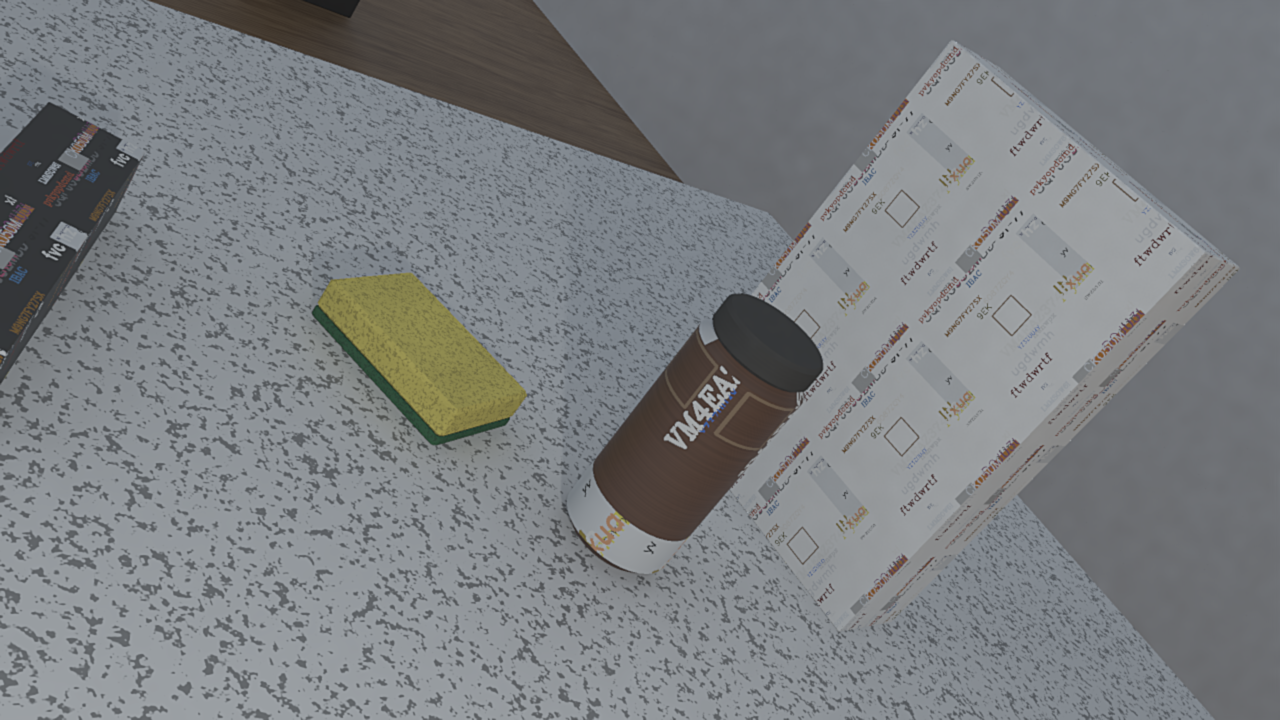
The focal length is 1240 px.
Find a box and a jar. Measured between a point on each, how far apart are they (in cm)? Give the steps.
Box: pixel (958, 332), depth: about 66.1 cm
Jar: pixel (693, 434), depth: about 57.3 cm
Difference across the image: about 15.3 cm
Depth difference = 66.1 - 57.3 = 8.8 cm
Distance = sqrt(difference across the image^2 + depth difference^2) = sqrt(15.3^2 + 8.8^2) = 17.7 cm
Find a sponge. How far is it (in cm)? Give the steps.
Pixel: (419, 355)
Opposite edges: (344, 278), (490, 429)
Size in pixels = sqrt((490 - 344)^2 + (429 - 278)^2) = 210 px
Actual size: about 10.6 cm
Depth = focal length * actual size / size in pixels = 1240 * 10.6 / 210 = 62.6 cm
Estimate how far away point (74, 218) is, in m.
0.510
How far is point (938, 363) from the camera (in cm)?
66.7
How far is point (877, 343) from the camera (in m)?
0.692
